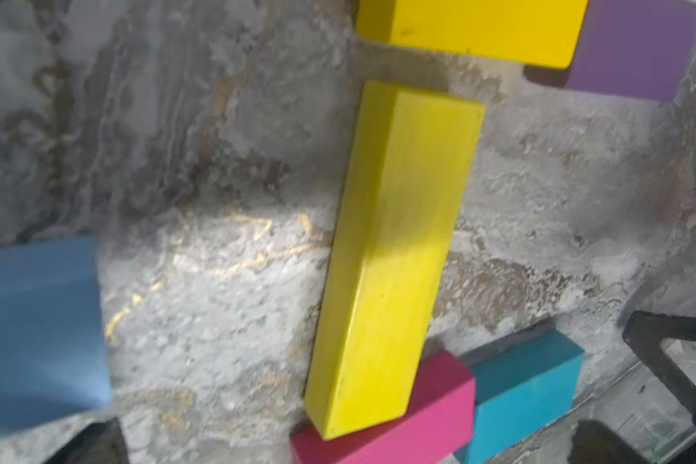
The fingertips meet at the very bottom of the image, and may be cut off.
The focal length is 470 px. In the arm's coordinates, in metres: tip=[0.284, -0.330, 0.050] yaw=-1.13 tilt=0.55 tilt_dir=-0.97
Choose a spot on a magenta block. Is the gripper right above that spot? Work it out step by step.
Magenta block: pixel (384, 446)
Going straight down, the gripper lands at: (274, 340)
Error right in the image ≈ 0.026 m
Error up in the image ≈ -0.038 m
Image right, in the arm's axes = (cos(yaw), sin(yaw)) = (cos(-1.13), sin(-1.13)) = (0.427, -0.904)
Image up, in the arm's axes = (-sin(yaw), cos(yaw)) = (0.904, 0.427)
Move = error right × image right + error up × image up = 0.026 × (0.427, -0.904) + (-0.038) × (0.904, 0.427) = (-0.023, -0.040) m
Target = tip + move = (0.284, -0.330) + (-0.023, -0.040) = (0.261, -0.370) m
Length of the move = √((-0.023)² + (-0.040)²) = 0.046 m
Lined up (within 0.02 m)? 0.046 ≥ 0.02, so no
